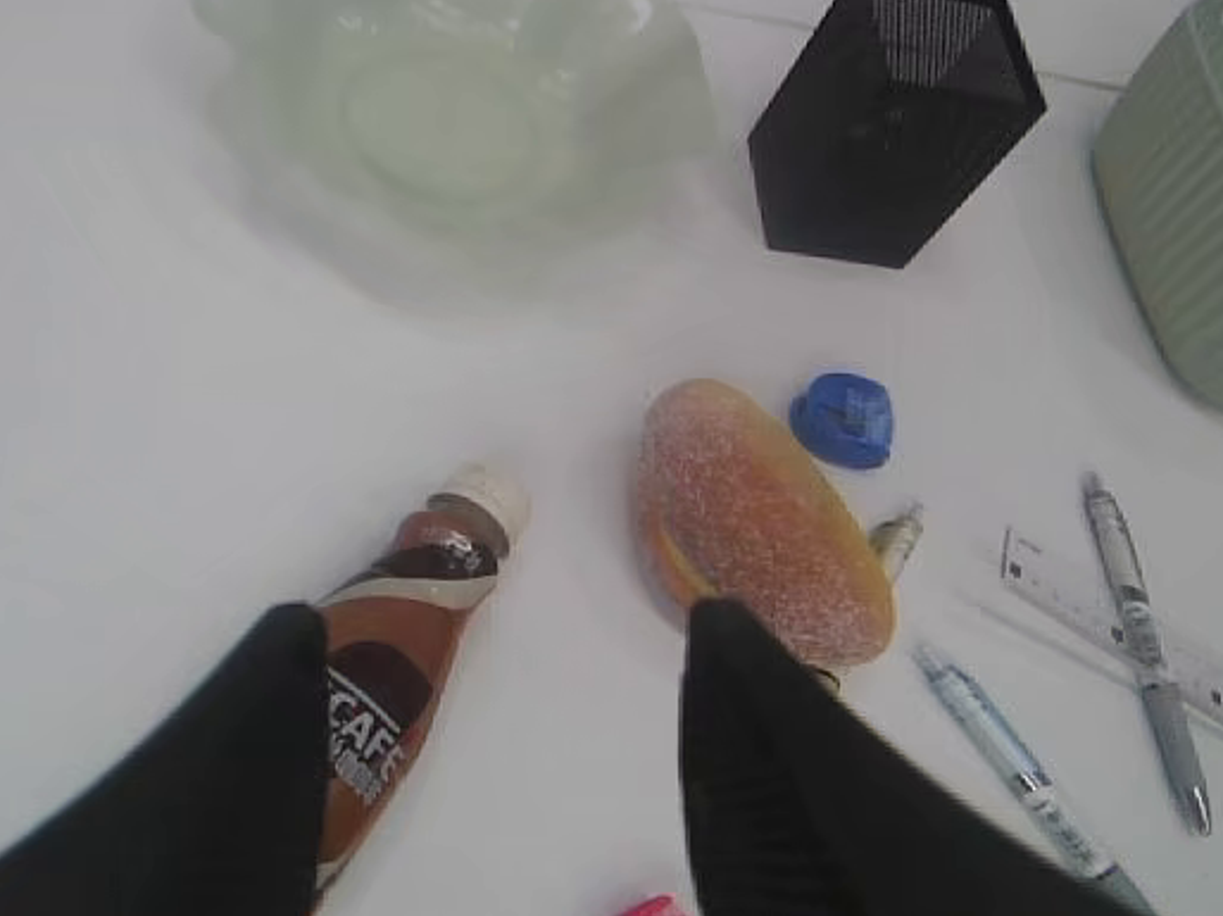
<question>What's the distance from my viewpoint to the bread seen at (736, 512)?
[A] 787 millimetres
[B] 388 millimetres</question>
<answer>B</answer>
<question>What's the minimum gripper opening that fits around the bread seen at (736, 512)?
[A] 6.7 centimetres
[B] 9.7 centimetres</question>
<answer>A</answer>
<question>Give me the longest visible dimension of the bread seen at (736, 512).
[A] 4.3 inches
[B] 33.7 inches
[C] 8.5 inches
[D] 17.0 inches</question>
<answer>A</answer>
